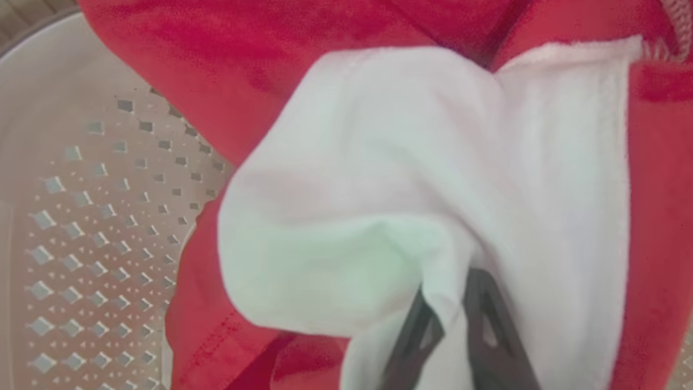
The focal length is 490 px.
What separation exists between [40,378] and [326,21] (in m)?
0.168

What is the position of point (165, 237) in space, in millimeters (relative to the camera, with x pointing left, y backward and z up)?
(78, -235, -19)

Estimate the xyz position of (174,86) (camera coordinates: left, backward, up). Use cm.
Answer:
(4.1, -13.2, 2.7)

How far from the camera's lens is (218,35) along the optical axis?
12.5 cm

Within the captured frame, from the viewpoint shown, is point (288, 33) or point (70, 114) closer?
point (288, 33)

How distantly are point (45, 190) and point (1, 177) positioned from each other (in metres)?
0.015

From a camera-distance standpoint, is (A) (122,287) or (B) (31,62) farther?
(A) (122,287)

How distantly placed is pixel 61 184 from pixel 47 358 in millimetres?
64

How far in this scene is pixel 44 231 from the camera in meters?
0.201

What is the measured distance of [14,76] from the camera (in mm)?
170

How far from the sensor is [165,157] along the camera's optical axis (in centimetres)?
21.9

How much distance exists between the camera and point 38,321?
199mm

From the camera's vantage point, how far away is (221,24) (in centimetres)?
12.5

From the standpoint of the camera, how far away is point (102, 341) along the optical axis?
0.220 meters

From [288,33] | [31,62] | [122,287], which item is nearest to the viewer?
[288,33]

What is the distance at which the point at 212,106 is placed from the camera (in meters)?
0.132
